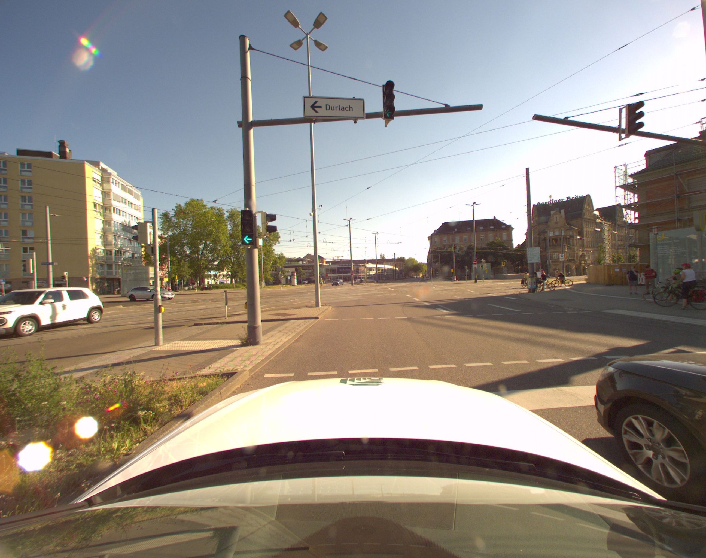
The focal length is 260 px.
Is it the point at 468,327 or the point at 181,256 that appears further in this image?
the point at 181,256

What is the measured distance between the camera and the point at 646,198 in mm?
26165

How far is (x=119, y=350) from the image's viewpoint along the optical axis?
6.49 metres

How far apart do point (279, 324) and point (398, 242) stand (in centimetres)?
2407

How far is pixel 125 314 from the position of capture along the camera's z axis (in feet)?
47.9

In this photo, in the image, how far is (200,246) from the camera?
6561 cm

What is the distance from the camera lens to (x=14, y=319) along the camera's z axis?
28.3 feet

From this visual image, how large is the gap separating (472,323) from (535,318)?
9.27 feet

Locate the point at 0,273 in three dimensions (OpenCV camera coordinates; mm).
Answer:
(-56722, -654, 41895)

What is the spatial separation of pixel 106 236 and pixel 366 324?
2517 inches

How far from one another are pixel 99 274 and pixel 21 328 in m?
53.5

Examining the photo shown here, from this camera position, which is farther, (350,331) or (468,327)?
(468,327)

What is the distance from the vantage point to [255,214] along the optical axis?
6.47m

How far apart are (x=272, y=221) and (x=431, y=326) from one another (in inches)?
223

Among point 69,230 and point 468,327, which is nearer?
point 468,327

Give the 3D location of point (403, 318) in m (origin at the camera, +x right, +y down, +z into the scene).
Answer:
(1.81, 1.59, 10.44)

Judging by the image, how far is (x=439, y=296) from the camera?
68.0ft

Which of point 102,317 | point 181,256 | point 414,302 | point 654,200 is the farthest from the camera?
point 181,256

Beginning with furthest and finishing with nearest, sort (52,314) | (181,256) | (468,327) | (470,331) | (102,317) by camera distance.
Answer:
(181,256), (102,317), (52,314), (468,327), (470,331)

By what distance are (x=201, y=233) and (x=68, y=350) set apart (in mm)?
53820

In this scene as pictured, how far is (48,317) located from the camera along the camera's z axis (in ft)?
30.5

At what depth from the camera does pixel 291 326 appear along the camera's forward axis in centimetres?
861

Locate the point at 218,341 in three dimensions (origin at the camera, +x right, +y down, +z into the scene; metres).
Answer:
(-3.64, 1.65, 6.89)
